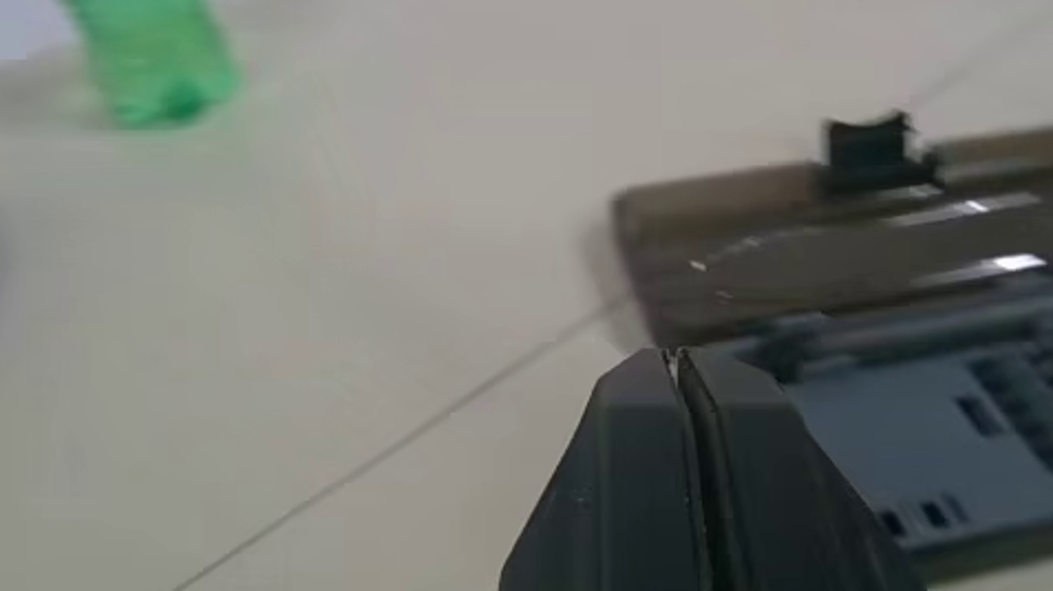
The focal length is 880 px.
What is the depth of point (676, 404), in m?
0.078
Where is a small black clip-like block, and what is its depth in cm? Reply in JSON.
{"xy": [868, 153], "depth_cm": 32.1}
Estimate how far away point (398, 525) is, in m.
0.228
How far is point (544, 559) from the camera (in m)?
0.065
